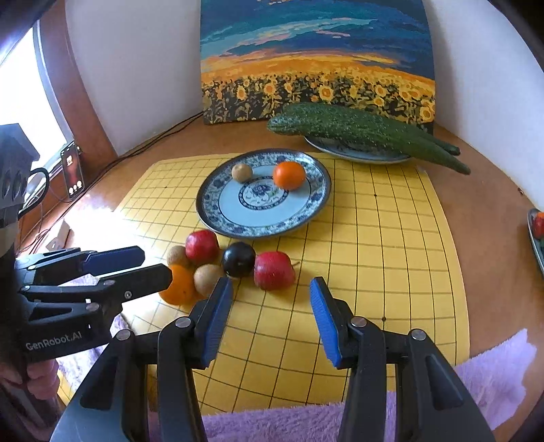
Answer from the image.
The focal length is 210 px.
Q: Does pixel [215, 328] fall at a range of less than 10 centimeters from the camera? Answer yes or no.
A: yes
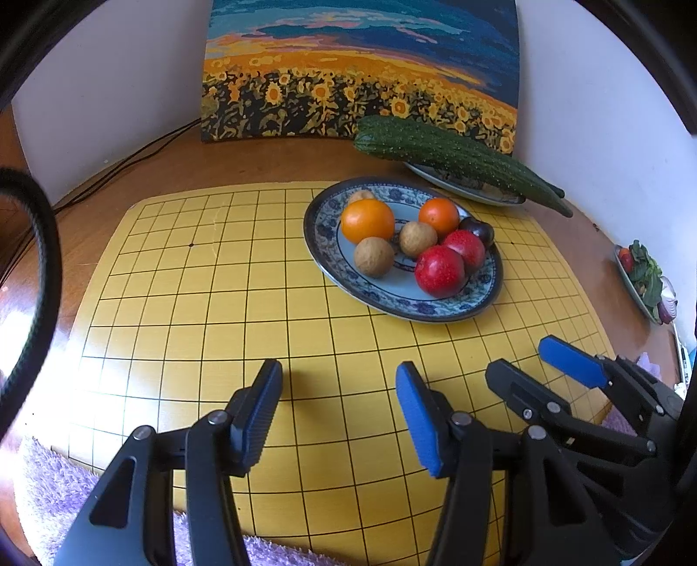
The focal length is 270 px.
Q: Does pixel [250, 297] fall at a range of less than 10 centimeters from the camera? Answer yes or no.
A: no
